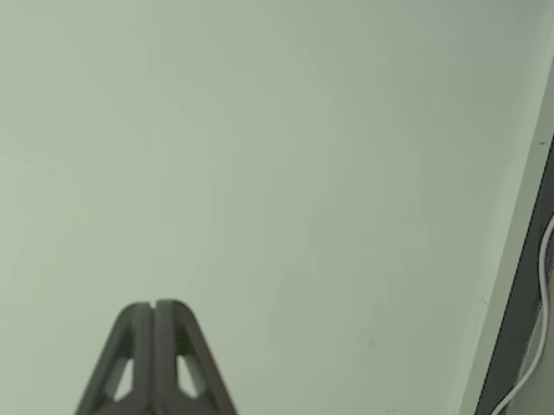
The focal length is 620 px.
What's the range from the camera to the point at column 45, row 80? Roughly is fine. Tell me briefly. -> That's 561 millimeters.
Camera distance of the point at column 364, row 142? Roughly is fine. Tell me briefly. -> Estimated at 673 millimeters.
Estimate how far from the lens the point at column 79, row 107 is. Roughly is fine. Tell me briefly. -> Looks like 580 millimeters.
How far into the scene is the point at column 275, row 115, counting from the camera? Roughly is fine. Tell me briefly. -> Roughly 636 millimeters from the viewpoint.
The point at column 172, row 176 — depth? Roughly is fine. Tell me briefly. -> It's about 633 millimeters away.
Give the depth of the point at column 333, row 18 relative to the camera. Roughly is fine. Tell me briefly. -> It's 614 millimeters away.
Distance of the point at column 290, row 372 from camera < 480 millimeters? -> Nope
